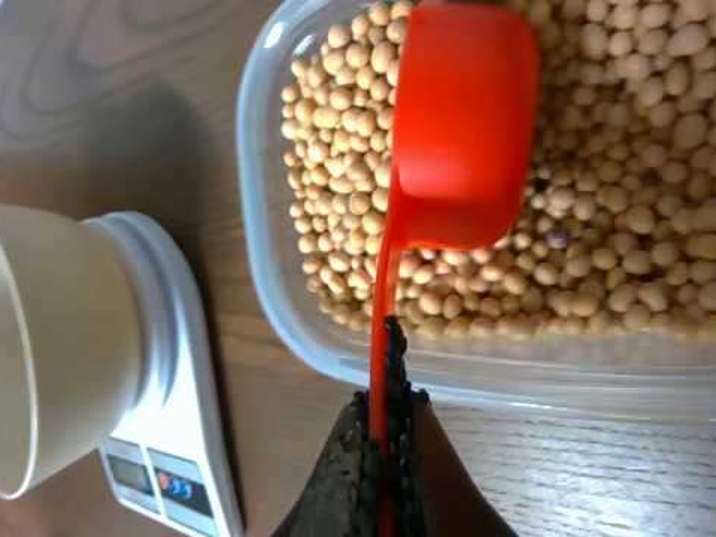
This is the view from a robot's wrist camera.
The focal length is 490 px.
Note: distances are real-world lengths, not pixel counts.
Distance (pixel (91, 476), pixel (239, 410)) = 10.1 in
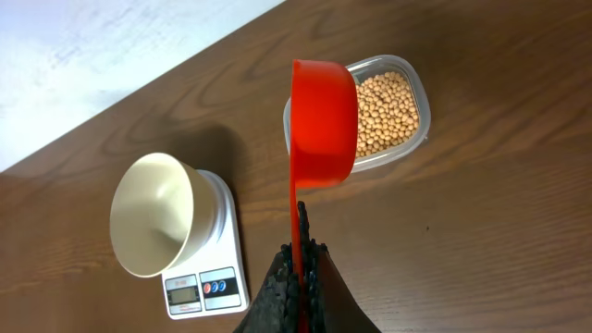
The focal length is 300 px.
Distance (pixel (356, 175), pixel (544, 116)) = 8.2 in
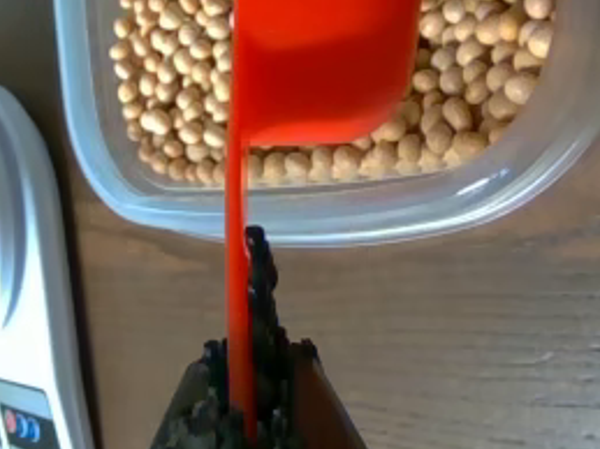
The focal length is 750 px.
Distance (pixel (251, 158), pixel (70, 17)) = 2.9 in
